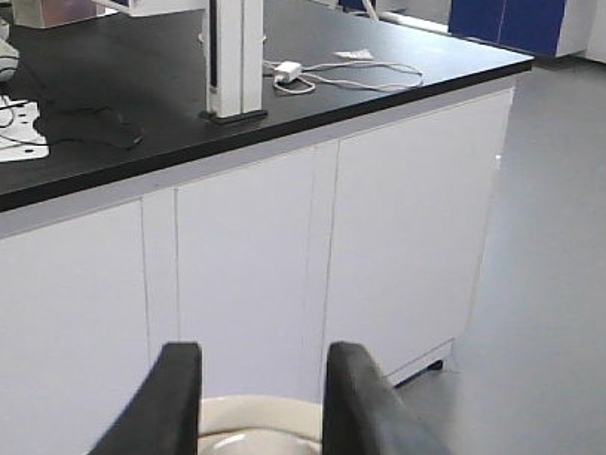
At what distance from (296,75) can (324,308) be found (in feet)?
1.506

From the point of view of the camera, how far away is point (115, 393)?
1.178 meters

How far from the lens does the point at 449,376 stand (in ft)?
6.111

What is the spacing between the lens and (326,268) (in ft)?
4.649

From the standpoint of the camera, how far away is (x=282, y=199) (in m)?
1.259

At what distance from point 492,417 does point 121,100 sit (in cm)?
110.7

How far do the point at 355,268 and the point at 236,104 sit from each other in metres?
0.471

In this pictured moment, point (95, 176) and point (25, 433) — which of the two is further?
point (25, 433)

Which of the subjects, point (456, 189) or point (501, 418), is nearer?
point (456, 189)

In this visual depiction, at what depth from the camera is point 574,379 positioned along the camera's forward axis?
1873mm

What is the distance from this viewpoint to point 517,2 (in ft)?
14.667

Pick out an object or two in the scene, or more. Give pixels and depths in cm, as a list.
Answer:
- bench (85, 106): 120.2 cm

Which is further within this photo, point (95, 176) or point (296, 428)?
point (95, 176)

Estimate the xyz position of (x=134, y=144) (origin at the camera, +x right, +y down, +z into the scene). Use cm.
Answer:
(-24.7, -12.1, 106.4)

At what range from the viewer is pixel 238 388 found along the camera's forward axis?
138.4 centimetres

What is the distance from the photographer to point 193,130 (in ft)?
3.709

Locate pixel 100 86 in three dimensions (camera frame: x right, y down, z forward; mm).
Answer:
(-366, -254, 1307)

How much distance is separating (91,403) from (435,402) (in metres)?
0.910
